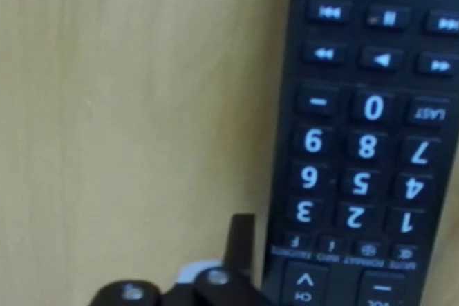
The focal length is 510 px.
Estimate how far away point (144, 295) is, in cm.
11.1
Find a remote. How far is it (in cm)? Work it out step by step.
Position in the image: (369, 128)
Endpoints: (277, 127), (456, 145)
Apparent size = sqrt((456 - 277)^2 + (145 - 127)^2) = 180 px
Physical size: about 4.9 cm
Depth = focal length * physical size / apparent size = 510 * 4.9 / 180 = 13.9 cm
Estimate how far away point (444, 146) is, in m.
0.137
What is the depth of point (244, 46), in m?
0.155
